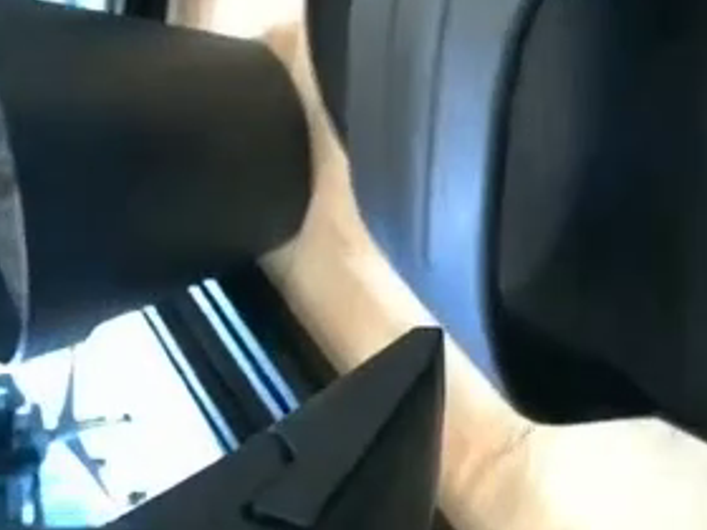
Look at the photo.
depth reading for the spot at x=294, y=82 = 288 mm
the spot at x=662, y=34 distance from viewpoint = 145 mm
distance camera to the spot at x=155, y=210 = 237 mm
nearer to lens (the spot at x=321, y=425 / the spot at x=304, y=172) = the spot at x=321, y=425
